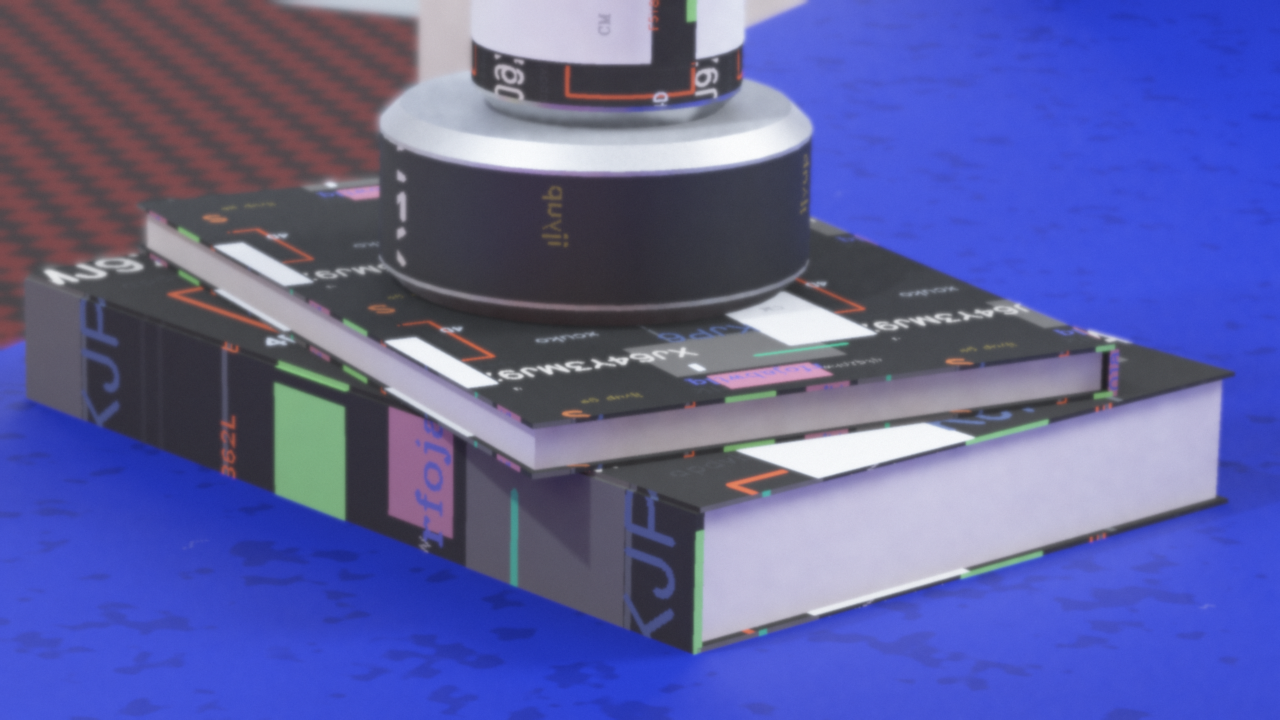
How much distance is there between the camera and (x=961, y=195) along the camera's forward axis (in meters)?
1.11

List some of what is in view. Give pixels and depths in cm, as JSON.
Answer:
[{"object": "can", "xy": [593, 209], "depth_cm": 83.0}]

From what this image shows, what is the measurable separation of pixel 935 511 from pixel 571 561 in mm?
69

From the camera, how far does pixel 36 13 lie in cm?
582.1

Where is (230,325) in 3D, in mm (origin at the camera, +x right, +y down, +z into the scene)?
(-81, -7, 875)

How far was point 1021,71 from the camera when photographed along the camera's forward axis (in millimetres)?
1255

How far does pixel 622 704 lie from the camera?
2.448 ft

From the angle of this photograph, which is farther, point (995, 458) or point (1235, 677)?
point (995, 458)

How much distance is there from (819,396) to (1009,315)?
62 millimetres

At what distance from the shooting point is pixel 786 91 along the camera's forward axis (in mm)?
1223

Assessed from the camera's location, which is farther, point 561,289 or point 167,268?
point 167,268

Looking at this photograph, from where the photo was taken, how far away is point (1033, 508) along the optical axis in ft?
2.71

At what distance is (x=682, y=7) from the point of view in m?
0.84

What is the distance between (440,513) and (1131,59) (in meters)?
0.50

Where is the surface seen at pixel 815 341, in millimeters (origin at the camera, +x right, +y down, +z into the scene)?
(33, -3, 832)

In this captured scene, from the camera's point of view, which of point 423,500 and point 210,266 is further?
point 210,266

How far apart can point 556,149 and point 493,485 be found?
0.07 m

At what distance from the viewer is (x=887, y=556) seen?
0.80 metres
